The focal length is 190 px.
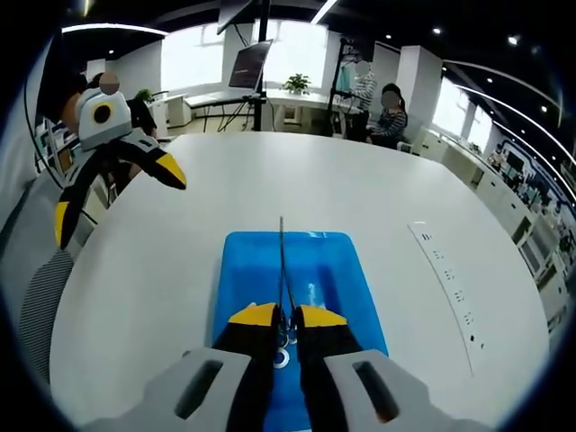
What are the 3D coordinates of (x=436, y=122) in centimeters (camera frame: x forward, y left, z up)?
(301.1, -344.0, 226.7)

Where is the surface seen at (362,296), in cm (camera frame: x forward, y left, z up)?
(14.4, -6.2, -6.5)

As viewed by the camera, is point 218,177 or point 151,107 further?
point 151,107

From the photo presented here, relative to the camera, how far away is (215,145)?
47.5 centimetres

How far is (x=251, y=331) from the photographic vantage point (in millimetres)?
72

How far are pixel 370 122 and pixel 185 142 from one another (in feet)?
7.70

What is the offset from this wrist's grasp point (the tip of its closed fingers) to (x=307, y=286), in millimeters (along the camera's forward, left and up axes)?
(68, -15, -10)

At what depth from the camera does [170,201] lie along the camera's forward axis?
27.8 cm

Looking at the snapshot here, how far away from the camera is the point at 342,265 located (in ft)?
0.60

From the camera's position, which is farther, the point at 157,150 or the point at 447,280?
the point at 447,280

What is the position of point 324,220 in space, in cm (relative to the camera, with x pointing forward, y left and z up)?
(28.0, -5.3, -0.2)

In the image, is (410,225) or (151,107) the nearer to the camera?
(410,225)

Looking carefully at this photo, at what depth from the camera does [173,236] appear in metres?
0.23

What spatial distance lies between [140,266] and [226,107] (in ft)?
14.15

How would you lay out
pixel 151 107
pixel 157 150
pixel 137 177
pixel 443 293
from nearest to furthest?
1. pixel 157 150
2. pixel 443 293
3. pixel 137 177
4. pixel 151 107

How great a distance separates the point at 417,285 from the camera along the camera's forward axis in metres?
0.20

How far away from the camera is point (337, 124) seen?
79.06 inches

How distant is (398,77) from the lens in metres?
2.73

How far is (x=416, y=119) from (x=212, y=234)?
233.4 cm

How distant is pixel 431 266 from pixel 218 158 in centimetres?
47.9

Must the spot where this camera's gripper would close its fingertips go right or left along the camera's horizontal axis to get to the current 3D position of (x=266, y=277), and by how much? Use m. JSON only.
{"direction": "left", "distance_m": 0.028}

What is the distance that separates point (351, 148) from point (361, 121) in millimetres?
1788

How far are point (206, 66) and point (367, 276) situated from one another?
4.80m

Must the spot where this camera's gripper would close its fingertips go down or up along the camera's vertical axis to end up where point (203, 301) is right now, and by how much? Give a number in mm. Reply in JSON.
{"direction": "down", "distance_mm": 22}

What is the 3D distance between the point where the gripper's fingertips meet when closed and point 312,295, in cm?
6.6

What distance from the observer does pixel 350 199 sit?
33.3 cm

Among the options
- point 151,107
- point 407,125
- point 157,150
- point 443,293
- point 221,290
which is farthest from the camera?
point 151,107
